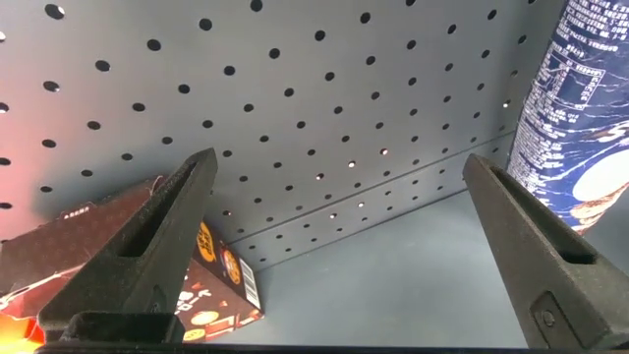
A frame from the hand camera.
### What depth would a depth sensor at the camera report for point x=28, y=326 in cm? Leave out the unit.
19.7

### Less than 14 cm between the lens and point x=494, y=284? True or false?
False.

### How far into the scene is point x=453, y=91, counting from the camera in cm? Leave out the unit.
22.3

### Point x=386, y=144 or point x=319, y=108, which one's closer?
point x=319, y=108

### In this picture, how far from the camera is point x=89, y=237 in cm? Leave out the unit.
16.9

### Estimate how far from the lens point x=219, y=302 is. In cm, please. Leave out the unit.
22.7

